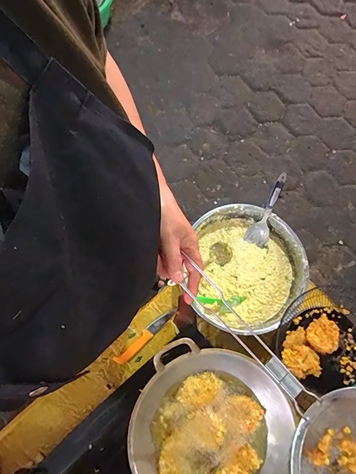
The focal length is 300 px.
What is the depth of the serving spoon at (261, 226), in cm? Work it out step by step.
Edge pixels: (286, 173), (248, 242)
Physical span parallel to the image plane ~ 24.4 cm
Span in the image = sqrt((286 - 248)**2 + (242 - 173)**2) = 79 px
Depth = focal length * physical span / span in the image = 300 * 24.4 / 79 = 92.7 cm
